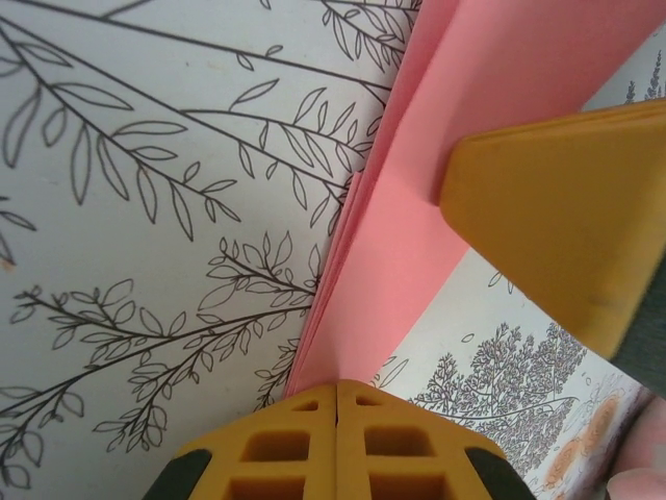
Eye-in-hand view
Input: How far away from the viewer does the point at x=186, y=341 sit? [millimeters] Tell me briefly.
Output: 70 mm or so.
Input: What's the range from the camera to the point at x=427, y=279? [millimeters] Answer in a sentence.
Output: That's 99 mm.
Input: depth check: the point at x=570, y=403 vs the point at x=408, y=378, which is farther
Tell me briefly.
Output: The point at x=570, y=403.
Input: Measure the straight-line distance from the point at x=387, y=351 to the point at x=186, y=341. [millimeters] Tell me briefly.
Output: Estimated: 50 mm.
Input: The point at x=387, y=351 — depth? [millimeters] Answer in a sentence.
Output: It's roughly 100 mm from the lens.
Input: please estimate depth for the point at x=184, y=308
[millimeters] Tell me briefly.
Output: 68 mm, roughly.
